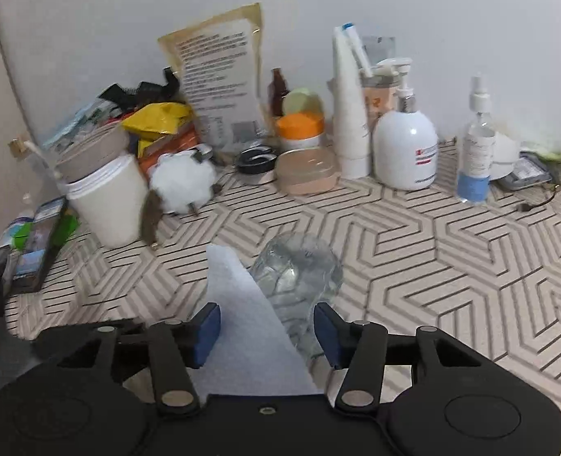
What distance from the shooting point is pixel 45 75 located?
59.1 cm

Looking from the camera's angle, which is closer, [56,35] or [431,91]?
[431,91]

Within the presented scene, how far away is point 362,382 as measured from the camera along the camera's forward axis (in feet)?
0.20

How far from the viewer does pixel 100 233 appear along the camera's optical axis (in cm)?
31.0

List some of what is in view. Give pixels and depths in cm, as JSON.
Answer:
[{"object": "towel", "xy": [250, 325], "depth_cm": 12.9}, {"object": "fluffy toy", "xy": [185, 181], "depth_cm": 33.2}, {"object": "white tub", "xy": [107, 199], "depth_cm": 28.9}, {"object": "large paper bag", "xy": [222, 76], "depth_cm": 36.1}]

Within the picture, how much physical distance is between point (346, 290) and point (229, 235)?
0.14 m

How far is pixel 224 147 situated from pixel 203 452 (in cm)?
40.6

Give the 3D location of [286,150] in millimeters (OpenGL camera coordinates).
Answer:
(8, 101, -388)

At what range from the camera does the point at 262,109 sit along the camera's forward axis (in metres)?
0.37

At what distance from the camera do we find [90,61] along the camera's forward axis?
536 millimetres

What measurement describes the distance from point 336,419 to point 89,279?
33.5 centimetres

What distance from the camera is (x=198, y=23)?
0.33 m

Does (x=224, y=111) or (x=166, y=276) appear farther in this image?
(x=224, y=111)

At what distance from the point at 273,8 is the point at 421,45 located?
0.23 metres

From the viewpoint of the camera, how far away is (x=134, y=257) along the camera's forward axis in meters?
0.31

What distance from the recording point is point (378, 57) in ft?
1.03

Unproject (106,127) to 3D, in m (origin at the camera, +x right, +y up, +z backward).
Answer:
(-0.215, 0.128, -0.319)

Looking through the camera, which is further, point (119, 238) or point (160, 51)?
point (160, 51)
